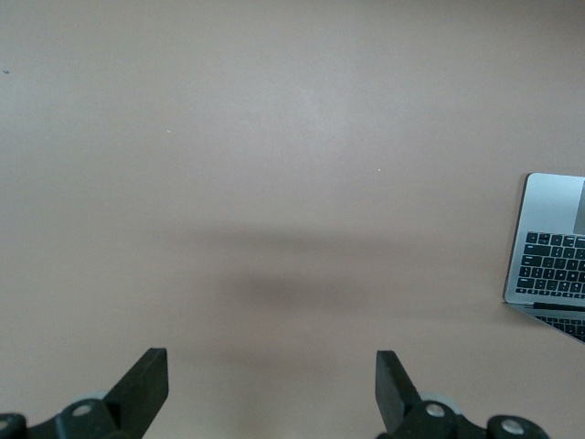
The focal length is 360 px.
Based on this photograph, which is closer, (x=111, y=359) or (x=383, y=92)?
(x=383, y=92)

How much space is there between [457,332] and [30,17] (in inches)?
32.27

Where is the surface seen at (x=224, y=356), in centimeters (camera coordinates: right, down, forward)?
(-12.0, 22.5, 59.9)

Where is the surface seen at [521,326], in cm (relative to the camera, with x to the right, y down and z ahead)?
(37.4, 17.1, 58.0)

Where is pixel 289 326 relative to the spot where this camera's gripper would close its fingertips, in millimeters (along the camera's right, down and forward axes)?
(0, 108, 424)

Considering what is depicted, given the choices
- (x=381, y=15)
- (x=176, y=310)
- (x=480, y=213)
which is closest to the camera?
(x=381, y=15)

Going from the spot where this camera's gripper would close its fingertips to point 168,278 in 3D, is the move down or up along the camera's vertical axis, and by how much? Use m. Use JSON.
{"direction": "down", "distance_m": 0.028}

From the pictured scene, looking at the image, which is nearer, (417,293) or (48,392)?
(417,293)

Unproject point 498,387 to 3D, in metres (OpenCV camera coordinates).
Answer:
(0.346, 0.279, 0.597)

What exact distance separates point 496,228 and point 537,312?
0.147m

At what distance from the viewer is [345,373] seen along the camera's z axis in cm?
59.9

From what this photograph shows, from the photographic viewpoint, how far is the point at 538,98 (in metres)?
0.522

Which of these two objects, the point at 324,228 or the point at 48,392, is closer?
the point at 324,228

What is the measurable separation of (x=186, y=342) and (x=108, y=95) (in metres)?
0.413

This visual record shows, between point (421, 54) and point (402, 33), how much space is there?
0.135 ft

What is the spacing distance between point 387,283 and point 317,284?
0.368 ft

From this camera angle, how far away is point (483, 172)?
1.776ft

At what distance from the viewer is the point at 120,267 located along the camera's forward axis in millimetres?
578

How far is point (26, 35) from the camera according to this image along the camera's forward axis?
0.524 metres

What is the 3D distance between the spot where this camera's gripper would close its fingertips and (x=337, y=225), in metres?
0.406

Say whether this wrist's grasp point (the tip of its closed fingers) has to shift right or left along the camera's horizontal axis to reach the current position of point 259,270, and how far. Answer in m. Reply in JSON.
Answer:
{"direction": "left", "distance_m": 0.048}

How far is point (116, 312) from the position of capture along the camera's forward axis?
0.591m

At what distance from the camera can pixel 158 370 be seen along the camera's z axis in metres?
0.141

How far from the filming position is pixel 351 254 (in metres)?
0.566

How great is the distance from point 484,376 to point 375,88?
0.507 m

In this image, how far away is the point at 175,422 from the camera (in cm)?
62.2

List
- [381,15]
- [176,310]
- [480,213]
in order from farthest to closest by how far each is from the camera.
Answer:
[176,310] → [480,213] → [381,15]
